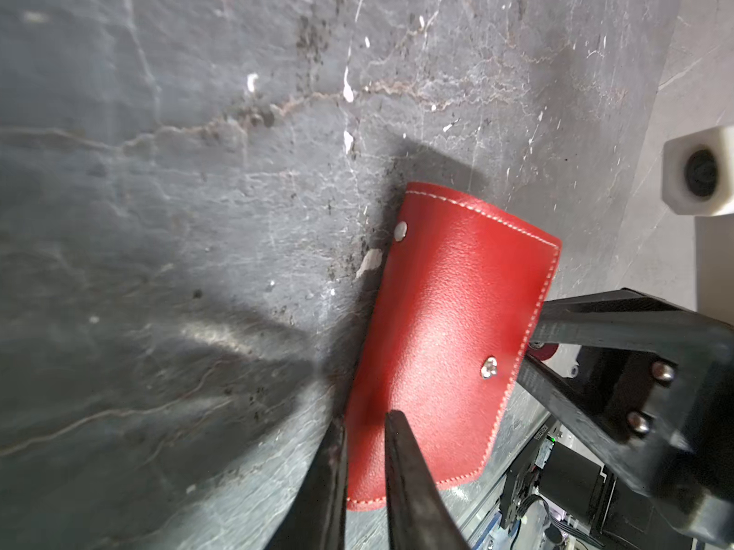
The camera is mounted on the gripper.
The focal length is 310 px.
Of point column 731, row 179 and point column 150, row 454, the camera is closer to point column 150, row 454.
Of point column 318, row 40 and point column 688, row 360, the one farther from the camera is point column 688, row 360.
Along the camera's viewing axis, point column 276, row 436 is 99 mm out.
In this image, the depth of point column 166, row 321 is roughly 69 mm.
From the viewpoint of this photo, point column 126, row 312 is 63 mm away.
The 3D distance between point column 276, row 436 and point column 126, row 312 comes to 57 mm.
